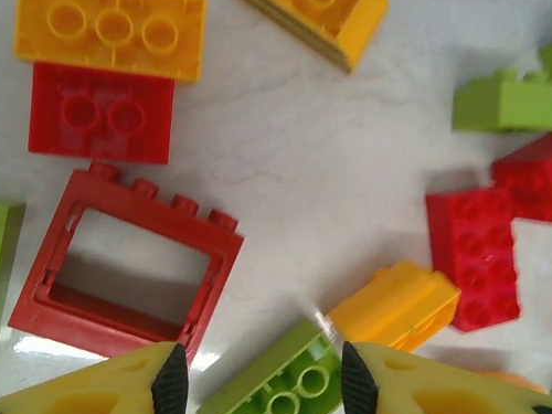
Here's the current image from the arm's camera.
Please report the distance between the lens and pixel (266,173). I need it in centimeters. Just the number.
19.0
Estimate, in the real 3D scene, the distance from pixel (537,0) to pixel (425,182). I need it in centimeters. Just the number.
10.9
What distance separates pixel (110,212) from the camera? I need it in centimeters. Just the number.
14.6
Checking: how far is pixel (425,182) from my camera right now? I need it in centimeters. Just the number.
20.9
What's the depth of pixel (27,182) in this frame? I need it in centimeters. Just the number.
16.6
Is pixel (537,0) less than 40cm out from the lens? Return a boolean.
true
